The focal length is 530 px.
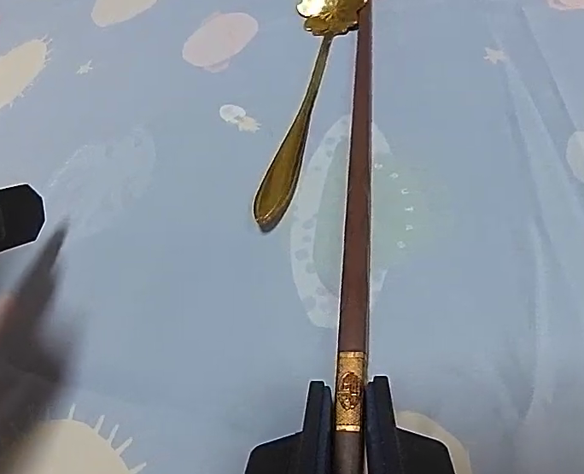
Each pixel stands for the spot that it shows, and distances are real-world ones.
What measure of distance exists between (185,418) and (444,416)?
0.067m

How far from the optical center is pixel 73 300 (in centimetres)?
16.4

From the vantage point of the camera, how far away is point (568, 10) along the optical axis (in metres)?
0.185

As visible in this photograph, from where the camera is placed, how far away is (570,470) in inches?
4.01

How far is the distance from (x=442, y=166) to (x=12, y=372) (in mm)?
154

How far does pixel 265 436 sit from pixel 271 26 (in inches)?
6.59

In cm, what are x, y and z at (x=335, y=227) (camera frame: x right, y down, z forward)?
(1.2, -0.3, 15.4)

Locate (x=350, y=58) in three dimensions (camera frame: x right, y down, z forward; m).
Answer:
(0.021, -0.068, 0.194)

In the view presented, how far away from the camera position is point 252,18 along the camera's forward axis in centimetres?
22.4

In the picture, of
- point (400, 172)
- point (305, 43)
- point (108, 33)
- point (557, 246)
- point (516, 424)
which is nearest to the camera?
point (516, 424)

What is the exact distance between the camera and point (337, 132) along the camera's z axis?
0.174 meters

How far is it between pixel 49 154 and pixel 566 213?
19.8 centimetres

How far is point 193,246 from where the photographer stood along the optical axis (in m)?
0.162

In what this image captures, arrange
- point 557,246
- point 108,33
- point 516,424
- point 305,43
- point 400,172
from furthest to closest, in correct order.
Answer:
point 108,33, point 305,43, point 400,172, point 557,246, point 516,424

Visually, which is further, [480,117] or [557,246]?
[480,117]

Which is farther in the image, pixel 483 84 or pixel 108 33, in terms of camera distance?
pixel 108 33

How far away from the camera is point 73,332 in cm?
15.7

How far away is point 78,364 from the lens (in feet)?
0.492

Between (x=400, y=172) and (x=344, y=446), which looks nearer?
(x=344, y=446)

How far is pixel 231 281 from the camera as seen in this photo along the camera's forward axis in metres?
0.152

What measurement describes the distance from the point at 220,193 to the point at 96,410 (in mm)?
78

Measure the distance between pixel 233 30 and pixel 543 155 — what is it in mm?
143

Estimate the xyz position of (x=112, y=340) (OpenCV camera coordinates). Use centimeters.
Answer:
(-5.5, 3.0, 15.1)
